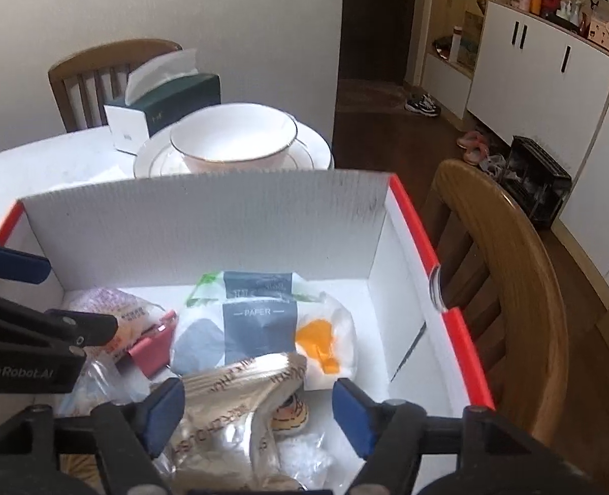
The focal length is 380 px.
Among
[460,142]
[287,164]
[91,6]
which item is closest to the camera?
[287,164]

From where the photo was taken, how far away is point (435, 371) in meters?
0.184

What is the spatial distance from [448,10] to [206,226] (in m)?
2.917

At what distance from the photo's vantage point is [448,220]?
50.1 cm

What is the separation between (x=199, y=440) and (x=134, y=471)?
0.381ft

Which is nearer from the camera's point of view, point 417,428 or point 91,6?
point 417,428

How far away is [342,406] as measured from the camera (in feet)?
0.380

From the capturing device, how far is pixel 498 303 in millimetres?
389

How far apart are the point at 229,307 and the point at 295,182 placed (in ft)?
0.312

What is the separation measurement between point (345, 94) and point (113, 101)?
7.898 ft

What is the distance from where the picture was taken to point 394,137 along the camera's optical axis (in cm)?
221.1

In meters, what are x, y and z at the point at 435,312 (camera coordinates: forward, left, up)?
(0.188, -0.069, -0.032)

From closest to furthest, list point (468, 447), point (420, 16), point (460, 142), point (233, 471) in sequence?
point (468, 447)
point (233, 471)
point (460, 142)
point (420, 16)

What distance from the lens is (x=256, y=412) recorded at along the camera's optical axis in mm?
165

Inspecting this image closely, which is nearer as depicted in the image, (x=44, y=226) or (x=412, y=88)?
(x=44, y=226)

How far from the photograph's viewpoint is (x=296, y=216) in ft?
0.892

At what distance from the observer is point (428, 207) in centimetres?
53.3

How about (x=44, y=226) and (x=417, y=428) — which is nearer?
(x=417, y=428)

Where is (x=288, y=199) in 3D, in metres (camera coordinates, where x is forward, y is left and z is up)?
(0.262, 0.011, 0.033)

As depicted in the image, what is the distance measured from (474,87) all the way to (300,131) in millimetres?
2228

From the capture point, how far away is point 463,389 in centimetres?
15.4

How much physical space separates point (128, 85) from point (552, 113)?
1.921 metres

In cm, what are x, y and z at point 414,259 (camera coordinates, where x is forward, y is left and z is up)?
(21.7, -6.5, -0.6)
